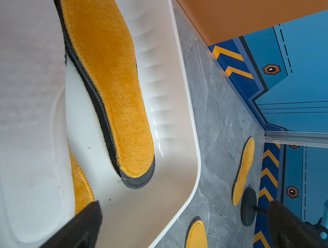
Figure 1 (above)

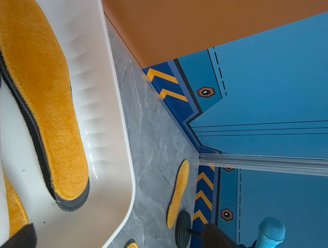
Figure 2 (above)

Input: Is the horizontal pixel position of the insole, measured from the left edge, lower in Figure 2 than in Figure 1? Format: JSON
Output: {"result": "yes"}
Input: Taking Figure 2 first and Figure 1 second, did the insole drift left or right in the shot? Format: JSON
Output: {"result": "right"}
